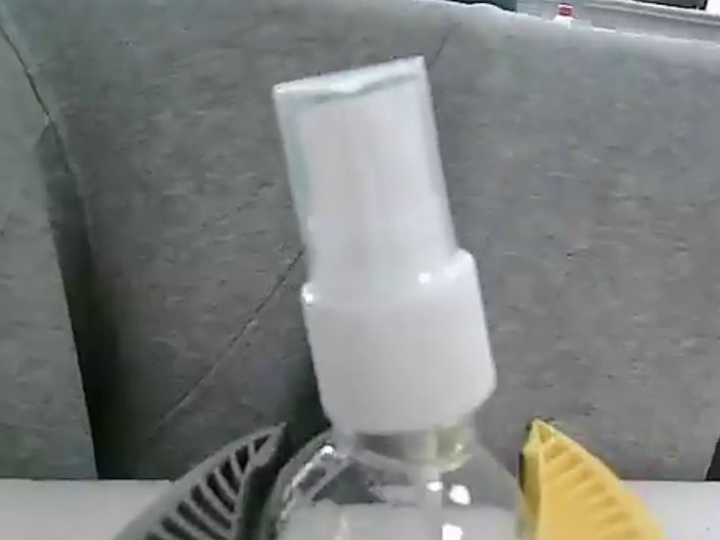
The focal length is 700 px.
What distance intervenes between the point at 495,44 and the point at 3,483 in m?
0.251

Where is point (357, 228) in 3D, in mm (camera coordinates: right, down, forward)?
(0, -5, 88)

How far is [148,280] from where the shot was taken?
0.305 metres

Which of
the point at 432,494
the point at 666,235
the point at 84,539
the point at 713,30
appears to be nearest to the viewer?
the point at 432,494

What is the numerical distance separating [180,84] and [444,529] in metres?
0.222

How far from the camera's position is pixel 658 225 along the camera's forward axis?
0.290 meters

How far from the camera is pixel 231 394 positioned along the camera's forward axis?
0.320 meters

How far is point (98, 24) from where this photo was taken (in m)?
0.271

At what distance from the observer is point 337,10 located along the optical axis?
0.262 metres

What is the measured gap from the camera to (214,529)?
0.093 metres

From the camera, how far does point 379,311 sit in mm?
91

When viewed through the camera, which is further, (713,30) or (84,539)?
(713,30)

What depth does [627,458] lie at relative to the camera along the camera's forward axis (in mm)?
319

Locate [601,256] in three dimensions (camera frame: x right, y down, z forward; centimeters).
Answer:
(10.0, -0.5, 28.9)

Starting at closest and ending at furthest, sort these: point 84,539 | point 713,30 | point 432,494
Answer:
1. point 432,494
2. point 84,539
3. point 713,30

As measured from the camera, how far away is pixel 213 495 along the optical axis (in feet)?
0.330

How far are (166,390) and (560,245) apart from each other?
0.186 m

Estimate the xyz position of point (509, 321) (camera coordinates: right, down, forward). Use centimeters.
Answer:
(6.3, 2.2, 29.1)

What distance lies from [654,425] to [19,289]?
0.928 ft

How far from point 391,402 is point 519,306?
20.5cm

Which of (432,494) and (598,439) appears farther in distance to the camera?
(598,439)

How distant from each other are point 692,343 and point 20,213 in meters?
0.292

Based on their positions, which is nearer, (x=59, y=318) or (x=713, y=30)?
(x=59, y=318)
